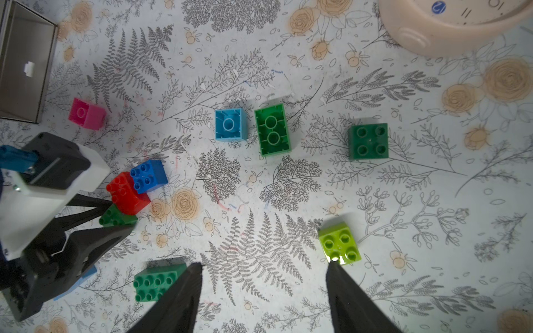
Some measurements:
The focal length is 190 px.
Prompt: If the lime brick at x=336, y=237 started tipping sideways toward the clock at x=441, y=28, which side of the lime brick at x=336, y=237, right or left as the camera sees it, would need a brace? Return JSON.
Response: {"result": "right"}

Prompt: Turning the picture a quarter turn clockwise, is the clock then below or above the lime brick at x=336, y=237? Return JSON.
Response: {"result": "below"}

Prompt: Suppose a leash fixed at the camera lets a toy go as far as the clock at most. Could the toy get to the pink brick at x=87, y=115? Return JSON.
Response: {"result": "no"}

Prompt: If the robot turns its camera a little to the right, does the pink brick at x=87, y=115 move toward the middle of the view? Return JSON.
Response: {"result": "no"}

